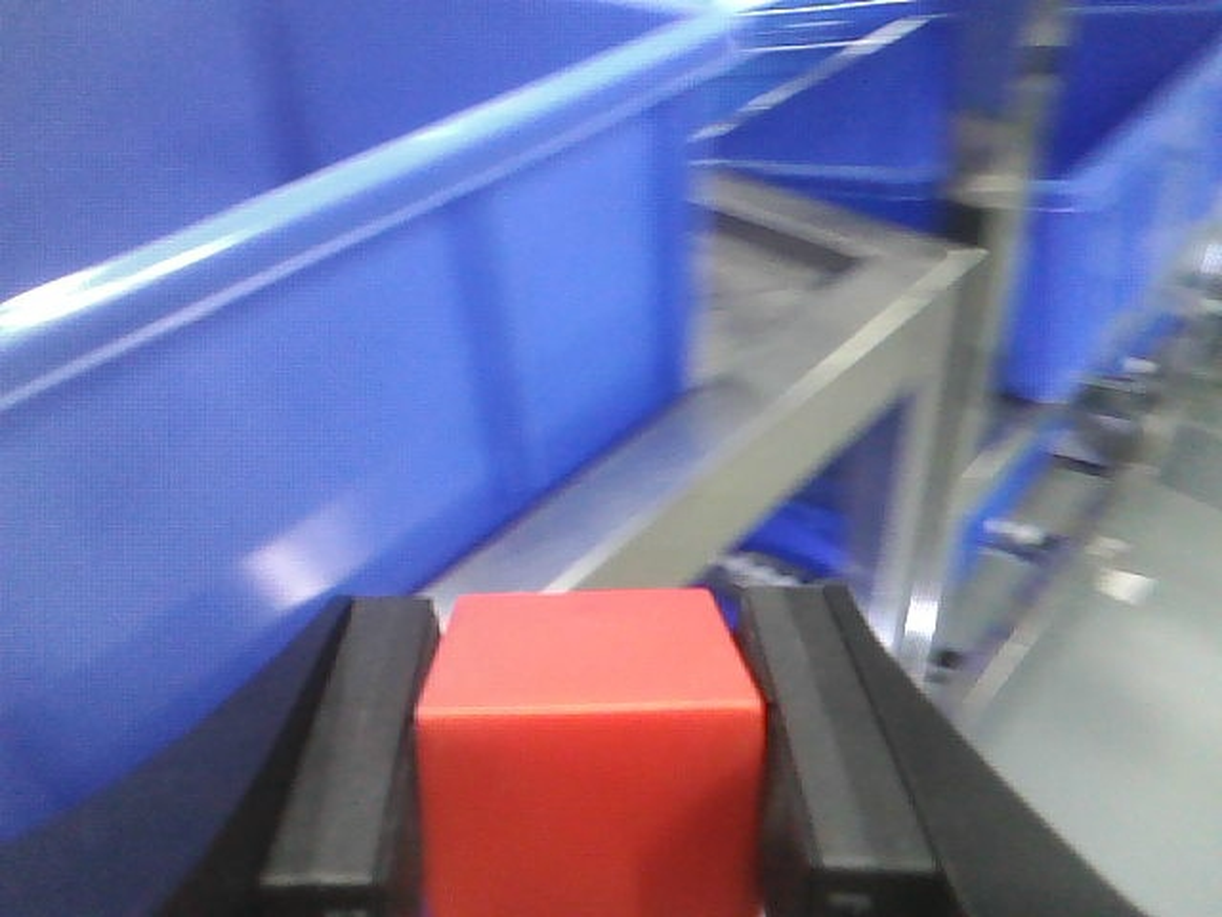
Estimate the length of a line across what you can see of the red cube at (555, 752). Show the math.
Physical span: about 3.3 cm
Edge pixels: (419, 752), (764, 752)
Apparent span = 764 - 419 = 345 px
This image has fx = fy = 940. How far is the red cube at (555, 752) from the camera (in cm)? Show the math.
Depth = focal length * physical span / apparent span = 940 * 3.3 / 345 = 9.0 cm
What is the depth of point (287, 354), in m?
0.265
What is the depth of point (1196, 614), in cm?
137.5
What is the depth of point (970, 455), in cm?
63.5
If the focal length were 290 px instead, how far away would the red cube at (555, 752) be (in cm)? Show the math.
Depth = focal length * physical span / apparent span = 290 * 3.3 / 345 = 2.8 cm
